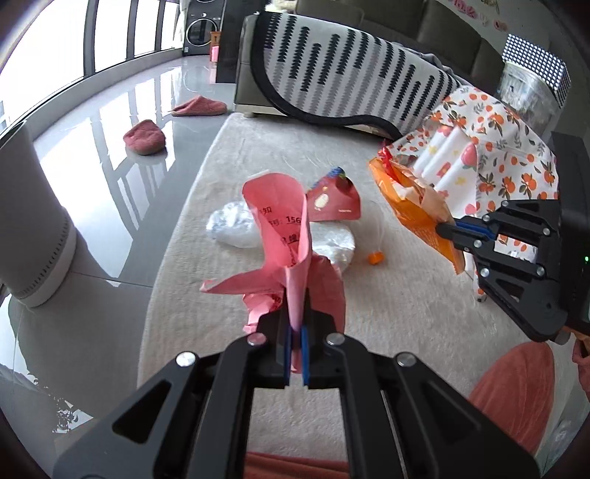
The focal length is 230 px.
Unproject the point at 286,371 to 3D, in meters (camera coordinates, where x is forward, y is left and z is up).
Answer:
(0.066, 0.003, -0.044)

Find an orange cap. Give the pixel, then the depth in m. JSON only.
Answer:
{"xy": [377, 257], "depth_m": 0.406}

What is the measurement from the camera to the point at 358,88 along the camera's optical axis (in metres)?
0.61

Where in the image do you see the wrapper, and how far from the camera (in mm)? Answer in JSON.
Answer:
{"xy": [413, 207], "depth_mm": 171}

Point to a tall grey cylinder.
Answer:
(26,220)

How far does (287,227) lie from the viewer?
0.13 meters

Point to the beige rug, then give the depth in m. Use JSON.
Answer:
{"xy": [387, 313], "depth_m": 0.364}

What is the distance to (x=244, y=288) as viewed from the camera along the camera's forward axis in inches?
5.57

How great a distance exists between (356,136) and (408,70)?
36.1cm

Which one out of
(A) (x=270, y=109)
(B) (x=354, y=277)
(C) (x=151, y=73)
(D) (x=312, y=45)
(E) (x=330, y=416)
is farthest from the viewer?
(C) (x=151, y=73)

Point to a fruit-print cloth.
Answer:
[490,148]

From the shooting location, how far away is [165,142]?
556 mm

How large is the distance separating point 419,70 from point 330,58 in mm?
322

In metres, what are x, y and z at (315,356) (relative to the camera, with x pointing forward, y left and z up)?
(0.074, -0.007, -0.042)

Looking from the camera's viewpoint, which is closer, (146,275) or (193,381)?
(193,381)

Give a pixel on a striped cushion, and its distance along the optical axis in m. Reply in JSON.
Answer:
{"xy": [351, 84], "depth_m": 0.601}

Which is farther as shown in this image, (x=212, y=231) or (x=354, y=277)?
(x=354, y=277)

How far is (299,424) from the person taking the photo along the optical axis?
0.746 ft

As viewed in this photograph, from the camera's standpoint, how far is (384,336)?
0.33 metres

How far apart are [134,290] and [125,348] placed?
10.0 cm

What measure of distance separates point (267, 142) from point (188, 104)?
461 millimetres

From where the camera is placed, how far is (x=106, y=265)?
0.31m

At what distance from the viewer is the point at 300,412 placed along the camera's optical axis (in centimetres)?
23.9
